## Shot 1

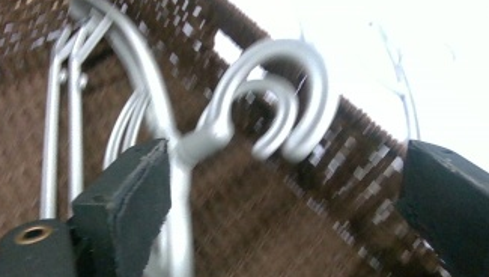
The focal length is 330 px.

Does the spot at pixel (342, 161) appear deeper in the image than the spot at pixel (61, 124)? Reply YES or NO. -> NO
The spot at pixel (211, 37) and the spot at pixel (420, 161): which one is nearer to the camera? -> spot at pixel (420, 161)
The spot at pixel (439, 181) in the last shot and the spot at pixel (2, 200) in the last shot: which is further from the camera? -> spot at pixel (2, 200) in the last shot
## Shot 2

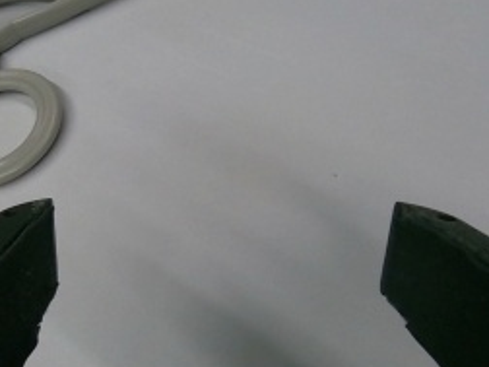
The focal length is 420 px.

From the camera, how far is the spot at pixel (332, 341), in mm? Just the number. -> 142
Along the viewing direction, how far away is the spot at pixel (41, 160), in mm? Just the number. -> 177
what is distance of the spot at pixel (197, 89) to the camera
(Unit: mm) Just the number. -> 197
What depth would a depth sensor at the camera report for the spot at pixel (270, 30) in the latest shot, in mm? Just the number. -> 217
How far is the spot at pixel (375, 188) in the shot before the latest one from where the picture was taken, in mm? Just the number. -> 196
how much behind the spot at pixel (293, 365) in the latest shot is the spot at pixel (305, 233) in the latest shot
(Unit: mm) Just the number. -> 24
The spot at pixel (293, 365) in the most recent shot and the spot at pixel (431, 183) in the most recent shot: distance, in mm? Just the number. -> 87
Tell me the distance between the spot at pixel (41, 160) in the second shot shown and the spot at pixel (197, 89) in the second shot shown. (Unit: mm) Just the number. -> 78
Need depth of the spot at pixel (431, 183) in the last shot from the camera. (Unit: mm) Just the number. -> 172
